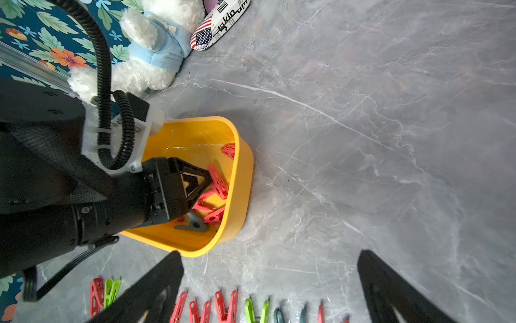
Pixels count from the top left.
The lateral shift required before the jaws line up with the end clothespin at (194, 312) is 9.9cm to the left.
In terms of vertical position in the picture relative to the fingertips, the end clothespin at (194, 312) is further down.
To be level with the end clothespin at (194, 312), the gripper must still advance 6.9cm.
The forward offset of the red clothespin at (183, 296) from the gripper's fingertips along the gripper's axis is 8.5cm.
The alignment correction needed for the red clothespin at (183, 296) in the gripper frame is 12.0cm to the left and 19.6cm down.
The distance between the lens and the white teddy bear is 33.5cm.
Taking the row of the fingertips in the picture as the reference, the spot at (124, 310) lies below it.
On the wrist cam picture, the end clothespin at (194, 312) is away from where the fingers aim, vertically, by 19.9cm down.
